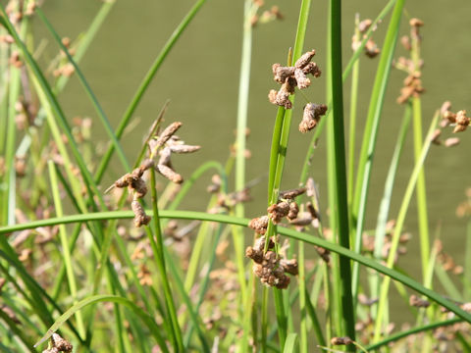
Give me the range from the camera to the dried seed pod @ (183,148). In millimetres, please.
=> 349
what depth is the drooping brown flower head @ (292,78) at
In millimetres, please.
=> 325
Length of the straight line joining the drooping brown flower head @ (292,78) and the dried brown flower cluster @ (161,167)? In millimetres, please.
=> 58
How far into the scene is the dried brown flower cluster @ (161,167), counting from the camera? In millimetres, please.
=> 353
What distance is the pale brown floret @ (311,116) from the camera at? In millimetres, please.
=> 316
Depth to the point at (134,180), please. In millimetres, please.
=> 351
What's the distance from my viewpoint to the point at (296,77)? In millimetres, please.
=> 319
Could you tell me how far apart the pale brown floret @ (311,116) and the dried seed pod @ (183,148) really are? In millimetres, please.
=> 53
